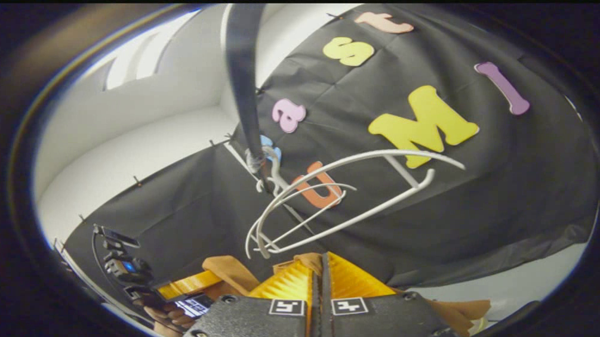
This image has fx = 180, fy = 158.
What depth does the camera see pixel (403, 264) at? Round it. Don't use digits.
Seventy-four centimetres.

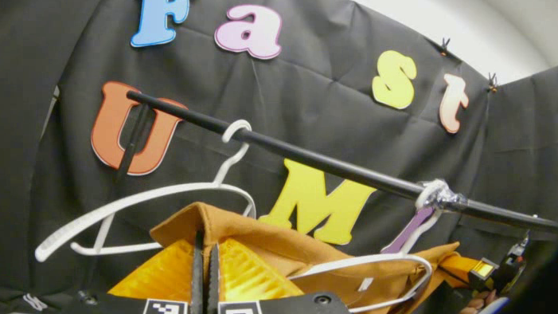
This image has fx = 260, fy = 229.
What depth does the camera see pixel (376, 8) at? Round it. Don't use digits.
Seventy-nine centimetres.

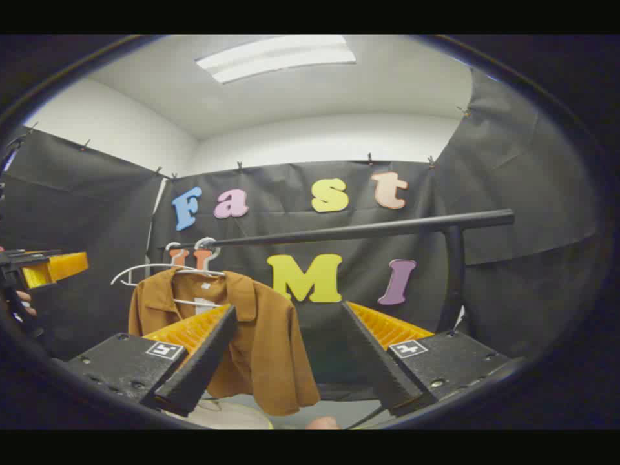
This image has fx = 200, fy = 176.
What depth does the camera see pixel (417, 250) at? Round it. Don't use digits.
Eighty-six centimetres.

